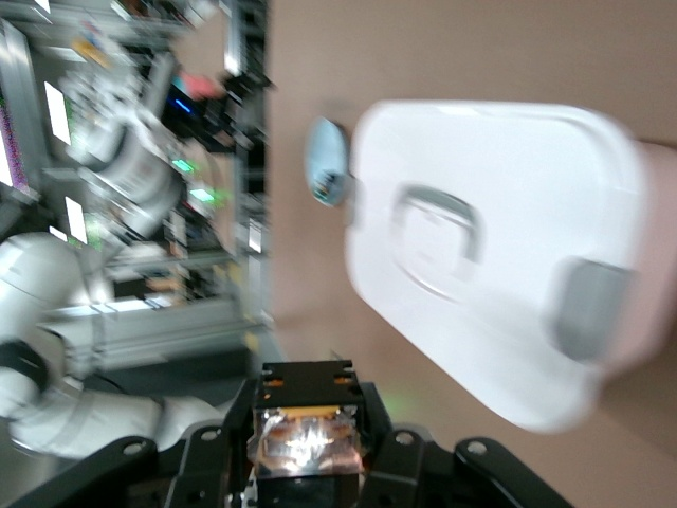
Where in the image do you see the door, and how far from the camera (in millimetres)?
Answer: Can't see any door
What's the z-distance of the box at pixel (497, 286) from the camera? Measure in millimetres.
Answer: About 304 millimeters
